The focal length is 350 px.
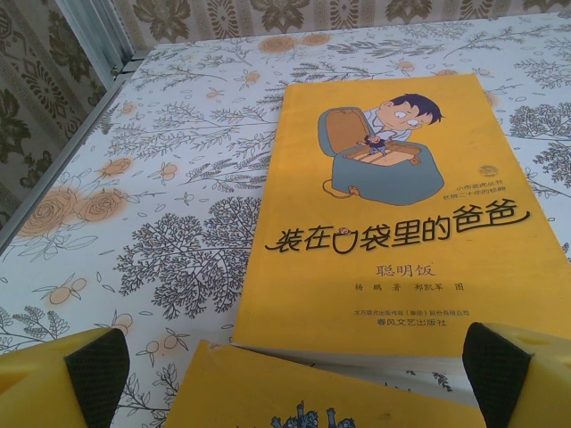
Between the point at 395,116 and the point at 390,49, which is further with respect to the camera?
the point at 390,49

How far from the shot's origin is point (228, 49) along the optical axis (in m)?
0.371

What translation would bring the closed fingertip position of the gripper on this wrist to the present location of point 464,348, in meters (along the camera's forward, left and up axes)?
(0.002, -0.047, -0.003)

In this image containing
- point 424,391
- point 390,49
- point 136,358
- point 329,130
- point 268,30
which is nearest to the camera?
point 424,391

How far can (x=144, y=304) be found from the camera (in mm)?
186

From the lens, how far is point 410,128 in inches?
8.95

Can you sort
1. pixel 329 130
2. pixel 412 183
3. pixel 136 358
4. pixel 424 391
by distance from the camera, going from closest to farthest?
pixel 424 391 → pixel 136 358 → pixel 412 183 → pixel 329 130

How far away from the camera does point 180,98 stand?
0.318m

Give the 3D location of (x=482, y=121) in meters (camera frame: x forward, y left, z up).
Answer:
(0.221, -0.124, 0.059)

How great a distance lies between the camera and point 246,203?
223 mm

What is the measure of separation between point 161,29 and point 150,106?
168 millimetres

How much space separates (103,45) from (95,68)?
0.029 metres

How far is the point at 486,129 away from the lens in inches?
8.44

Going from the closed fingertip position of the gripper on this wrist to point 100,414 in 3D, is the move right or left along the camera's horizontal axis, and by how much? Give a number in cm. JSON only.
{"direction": "left", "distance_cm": 4.7}

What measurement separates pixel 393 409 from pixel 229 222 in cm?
13.4

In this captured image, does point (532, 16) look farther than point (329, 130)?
Yes

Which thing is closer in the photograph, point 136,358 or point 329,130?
point 136,358

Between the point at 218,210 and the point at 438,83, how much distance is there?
0.187 metres

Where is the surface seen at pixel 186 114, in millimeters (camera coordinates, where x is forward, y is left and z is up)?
(299, 88, 86)

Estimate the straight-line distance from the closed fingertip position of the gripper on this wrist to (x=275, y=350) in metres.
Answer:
0.059

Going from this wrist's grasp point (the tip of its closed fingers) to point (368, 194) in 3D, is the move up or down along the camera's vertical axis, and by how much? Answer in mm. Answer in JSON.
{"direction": "up", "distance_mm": 45}

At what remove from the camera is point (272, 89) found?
0.308m

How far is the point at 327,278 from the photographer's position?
165 mm

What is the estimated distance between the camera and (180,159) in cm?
26.1

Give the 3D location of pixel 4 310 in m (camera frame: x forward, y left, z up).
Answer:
(0.194, 0.160, -0.054)

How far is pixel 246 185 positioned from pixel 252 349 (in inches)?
4.53

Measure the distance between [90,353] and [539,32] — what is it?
0.415m
